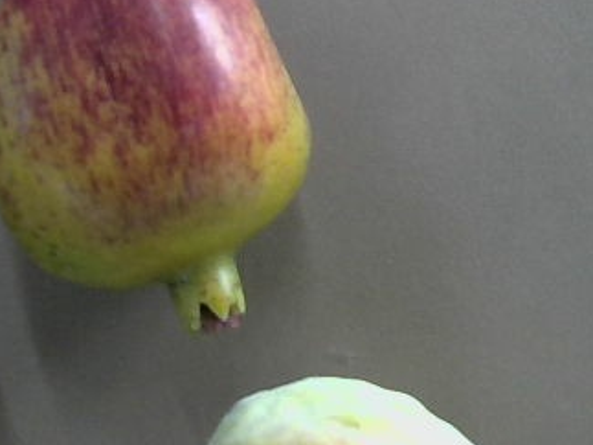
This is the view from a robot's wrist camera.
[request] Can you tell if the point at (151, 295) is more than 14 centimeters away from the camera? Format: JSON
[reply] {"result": true}
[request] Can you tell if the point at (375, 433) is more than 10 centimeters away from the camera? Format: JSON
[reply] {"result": true}
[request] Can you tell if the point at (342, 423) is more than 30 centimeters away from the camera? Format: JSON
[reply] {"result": false}
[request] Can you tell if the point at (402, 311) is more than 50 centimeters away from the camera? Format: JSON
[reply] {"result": false}
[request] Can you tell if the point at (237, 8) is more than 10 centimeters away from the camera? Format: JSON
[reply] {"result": true}
